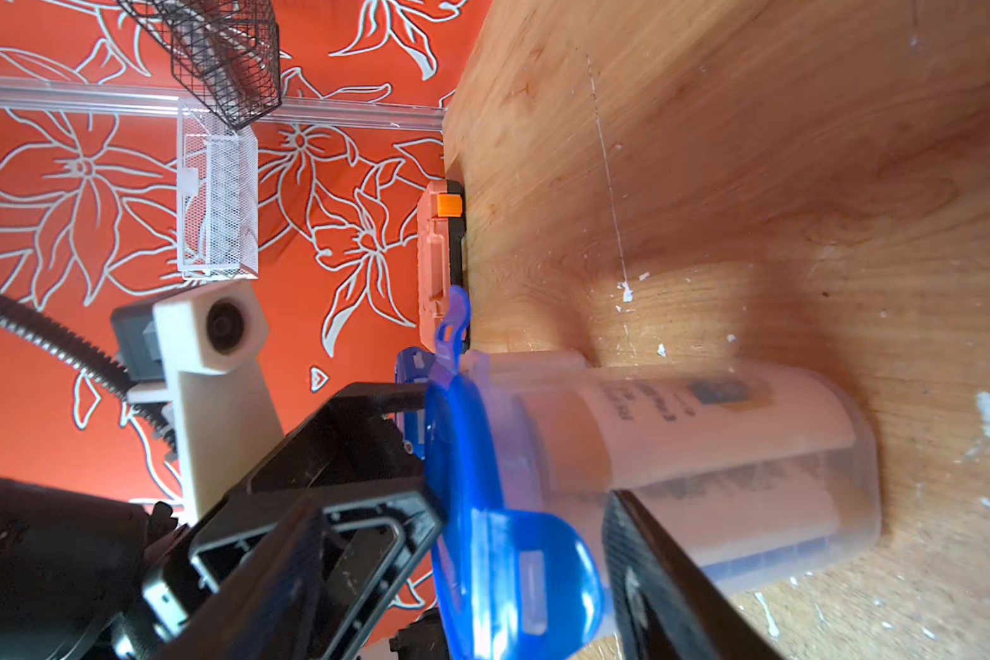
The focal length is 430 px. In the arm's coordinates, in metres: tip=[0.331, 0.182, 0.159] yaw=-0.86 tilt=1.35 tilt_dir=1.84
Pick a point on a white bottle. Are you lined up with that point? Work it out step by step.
White bottle: pixel (694, 429)
Going straight down, the gripper lands at: (942, 452)
Offset right in the picture ≈ -0.022 m
Offset up in the picture ≈ 0.005 m
Picture right, in the arm's axes = (cos(yaw), sin(yaw)) = (cos(-0.86), sin(-0.86)) = (0.652, -0.758)
Picture up, in the arm's axes = (-sin(yaw), cos(yaw)) = (0.758, 0.652)
Move = offset right × picture right + offset up × picture up = -0.022 × (0.652, -0.758) + 0.005 × (0.758, 0.652) = (-0.011, 0.020) m
New position = tip + move = (0.331, 0.182) + (-0.011, 0.020) = (0.320, 0.202) m
Length of the move = √((-0.011)² + 0.020²) = 0.023 m
Lined up (within 0.02 m)? 0.023 ≥ 0.02, so no
